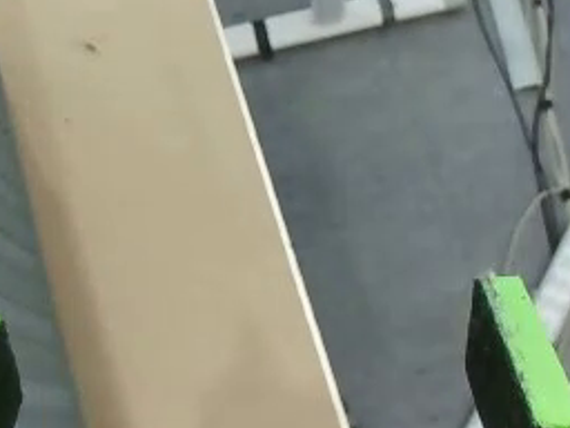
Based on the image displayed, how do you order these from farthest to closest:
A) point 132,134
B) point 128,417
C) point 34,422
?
point 132,134
point 128,417
point 34,422

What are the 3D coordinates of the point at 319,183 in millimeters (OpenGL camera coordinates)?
(57, 49, -1348)

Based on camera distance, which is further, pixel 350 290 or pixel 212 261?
pixel 350 290

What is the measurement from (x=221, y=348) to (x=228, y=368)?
1.1 centimetres

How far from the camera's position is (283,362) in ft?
1.30

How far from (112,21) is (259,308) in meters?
0.18

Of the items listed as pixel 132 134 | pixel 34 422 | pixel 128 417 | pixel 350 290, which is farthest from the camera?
pixel 350 290

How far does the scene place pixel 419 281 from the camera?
1.30 metres

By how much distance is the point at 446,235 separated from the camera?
4.335ft

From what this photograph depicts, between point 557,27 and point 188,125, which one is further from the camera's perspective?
point 557,27

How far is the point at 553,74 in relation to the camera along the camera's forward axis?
1.38 meters

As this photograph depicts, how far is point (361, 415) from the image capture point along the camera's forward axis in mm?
1257

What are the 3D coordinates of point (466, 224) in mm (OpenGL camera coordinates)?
(300, -19, -1324)

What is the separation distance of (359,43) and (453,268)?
1.399 ft

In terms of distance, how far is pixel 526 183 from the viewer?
1.33 metres

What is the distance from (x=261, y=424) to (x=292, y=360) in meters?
0.04

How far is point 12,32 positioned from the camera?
444 millimetres

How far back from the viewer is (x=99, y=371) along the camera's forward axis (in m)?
0.40

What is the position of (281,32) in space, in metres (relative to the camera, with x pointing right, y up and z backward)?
(-0.005, 0.316, -1.395)

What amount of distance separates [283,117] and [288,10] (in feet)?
0.67

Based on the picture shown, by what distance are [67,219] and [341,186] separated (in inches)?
37.58

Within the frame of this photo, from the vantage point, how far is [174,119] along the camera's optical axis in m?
0.43

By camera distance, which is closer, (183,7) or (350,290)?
(183,7)
